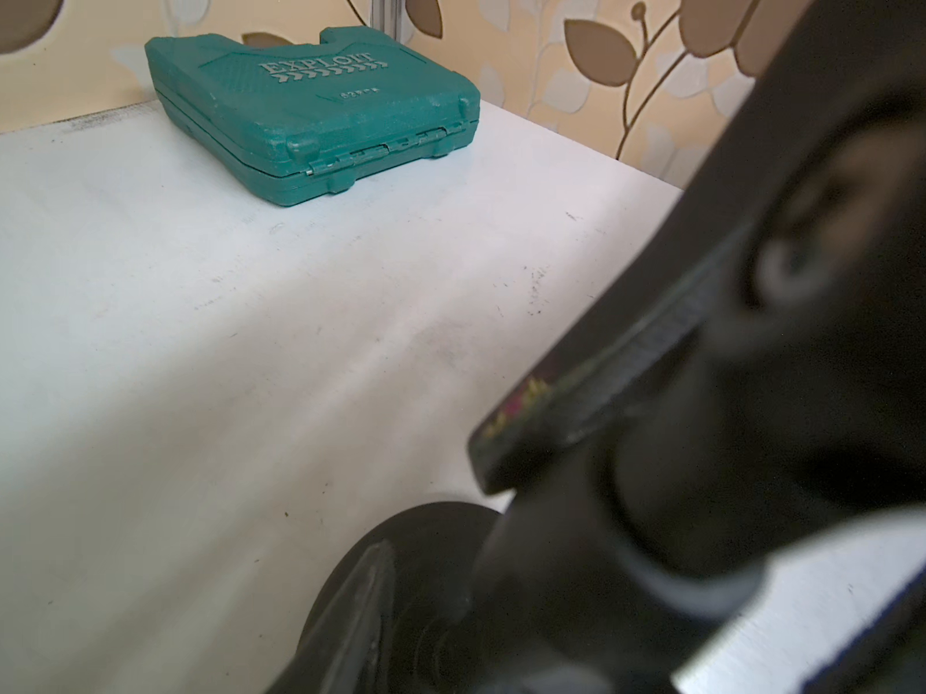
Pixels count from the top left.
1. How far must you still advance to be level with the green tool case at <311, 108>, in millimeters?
281 mm.
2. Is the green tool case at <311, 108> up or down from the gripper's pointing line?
Up.
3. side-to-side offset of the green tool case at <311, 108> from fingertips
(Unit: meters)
0.13 m left.
